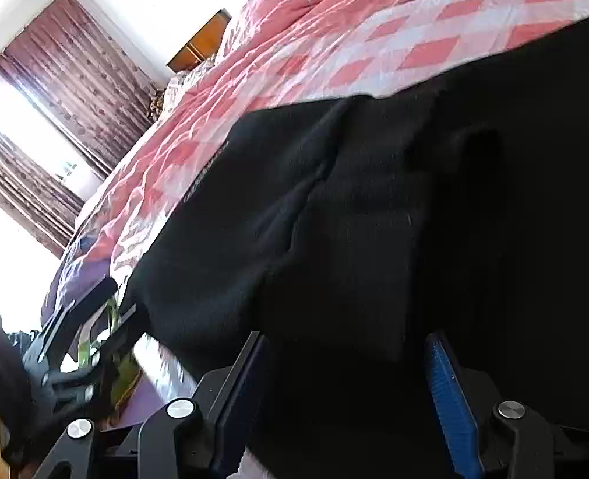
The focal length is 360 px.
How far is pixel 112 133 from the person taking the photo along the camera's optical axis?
157.47 inches

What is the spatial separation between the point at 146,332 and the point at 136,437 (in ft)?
0.503

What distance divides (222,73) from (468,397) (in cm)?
142.8

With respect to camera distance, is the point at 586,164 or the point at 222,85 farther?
the point at 222,85

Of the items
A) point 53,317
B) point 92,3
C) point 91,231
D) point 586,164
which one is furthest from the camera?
point 92,3

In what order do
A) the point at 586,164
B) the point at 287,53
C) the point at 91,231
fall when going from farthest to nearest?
the point at 91,231 → the point at 287,53 → the point at 586,164

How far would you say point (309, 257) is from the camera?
15.3cm

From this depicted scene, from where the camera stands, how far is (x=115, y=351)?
194mm

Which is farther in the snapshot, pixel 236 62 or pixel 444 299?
pixel 236 62

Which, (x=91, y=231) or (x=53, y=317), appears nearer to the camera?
(x=53, y=317)

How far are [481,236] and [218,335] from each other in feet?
0.409

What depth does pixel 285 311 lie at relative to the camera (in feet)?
0.478

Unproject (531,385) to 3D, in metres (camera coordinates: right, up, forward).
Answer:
(0.078, -0.050, 0.095)

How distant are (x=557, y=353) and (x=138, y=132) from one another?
482.1 cm

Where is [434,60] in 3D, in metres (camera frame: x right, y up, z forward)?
(0.120, 0.164, 0.278)

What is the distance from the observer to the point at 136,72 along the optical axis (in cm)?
400.5

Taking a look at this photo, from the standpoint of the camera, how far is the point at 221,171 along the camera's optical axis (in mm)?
254

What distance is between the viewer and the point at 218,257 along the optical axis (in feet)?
0.665

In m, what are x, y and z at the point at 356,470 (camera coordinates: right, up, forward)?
(0.020, -0.084, 0.111)

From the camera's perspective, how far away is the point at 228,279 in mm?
181

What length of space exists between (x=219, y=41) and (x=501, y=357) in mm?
3470

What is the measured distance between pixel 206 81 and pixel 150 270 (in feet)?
4.206

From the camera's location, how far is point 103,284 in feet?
0.941
